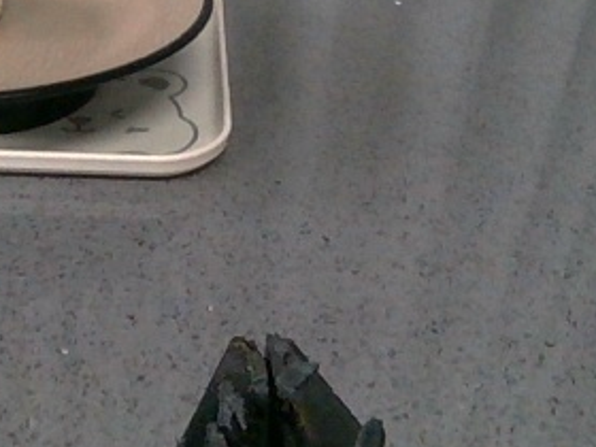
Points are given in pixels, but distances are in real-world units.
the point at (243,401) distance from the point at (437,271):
259 mm
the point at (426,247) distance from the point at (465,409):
85 mm
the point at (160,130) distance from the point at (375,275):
130 mm
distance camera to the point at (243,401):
85 mm
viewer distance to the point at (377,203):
373 mm
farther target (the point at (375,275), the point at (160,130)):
the point at (160,130)
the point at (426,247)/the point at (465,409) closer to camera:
the point at (465,409)
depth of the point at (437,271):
338 mm
